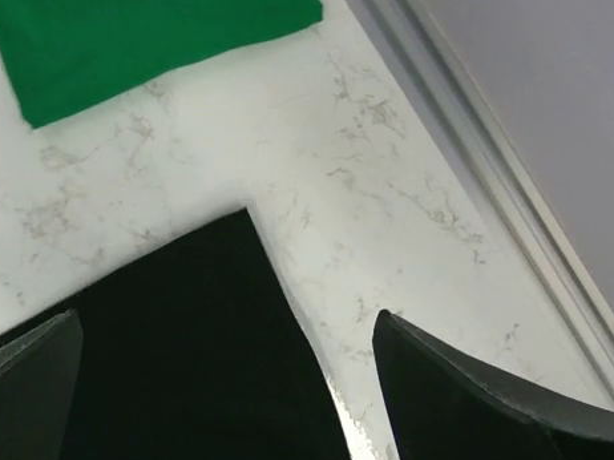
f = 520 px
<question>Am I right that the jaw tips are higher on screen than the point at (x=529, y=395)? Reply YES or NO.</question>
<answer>YES</answer>
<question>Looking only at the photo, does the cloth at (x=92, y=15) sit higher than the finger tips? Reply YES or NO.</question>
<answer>YES</answer>
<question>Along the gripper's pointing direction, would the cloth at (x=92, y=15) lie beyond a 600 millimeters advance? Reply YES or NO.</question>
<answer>NO</answer>
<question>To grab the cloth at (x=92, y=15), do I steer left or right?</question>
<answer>Left</answer>
